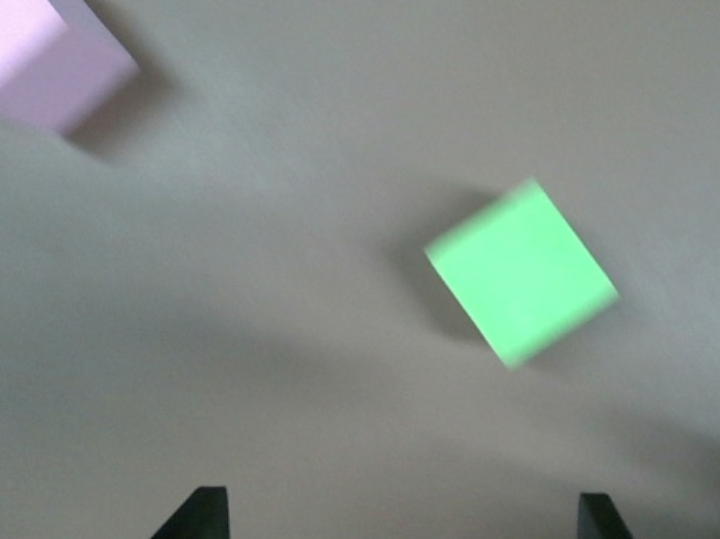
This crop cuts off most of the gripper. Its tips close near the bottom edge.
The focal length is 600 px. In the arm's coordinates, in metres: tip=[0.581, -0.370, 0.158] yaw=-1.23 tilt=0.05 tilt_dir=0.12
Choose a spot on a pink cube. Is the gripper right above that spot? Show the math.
Pink cube: pixel (32, 60)
Going straight down, the gripper lands at: (420, 397)
Offset right in the picture ≈ -0.167 m
Offset up in the picture ≈ 0.166 m
Picture right, in the arm's axes = (cos(yaw), sin(yaw)) = (cos(-1.23), sin(-1.23)) = (0.334, -0.942)
Picture up, in the arm's axes = (-sin(yaw), cos(yaw)) = (0.942, 0.334)
Move = offset right × picture right + offset up × picture up = -0.167 × (0.334, -0.942) + 0.166 × (0.942, 0.334) = (0.101, 0.213) m
Goal = tip + move = (0.581, -0.370) + (0.101, 0.213) = (0.682, -0.157) m
Distance to move = √(0.101² + 0.213²) = 0.236 m
Lined up (within 0.02 m)? 0.236 ≥ 0.02, so no
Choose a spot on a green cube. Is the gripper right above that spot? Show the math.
Green cube: pixel (517, 267)
Going straight down, the gripper lands at: (420, 397)
Offset right in the picture ≈ 0.045 m
Offset up in the picture ≈ 0.071 m
Picture right, in the arm's axes = (cos(yaw), sin(yaw)) = (cos(-1.23), sin(-1.23)) = (0.334, -0.942)
Picture up, in the arm's axes = (-sin(yaw), cos(yaw)) = (0.942, 0.334)
Move = offset right × picture right + offset up × picture up = 0.045 × (0.334, -0.942) + 0.071 × (0.942, 0.334) = (0.082, -0.019) m
Goal = tip + move = (0.581, -0.370) + (0.082, -0.019) = (0.663, -0.389) m
Distance to move = √(0.082² + (-0.019)²) = 0.084 m
Lined up (within 0.02 m)? 0.084 ≥ 0.02, so no
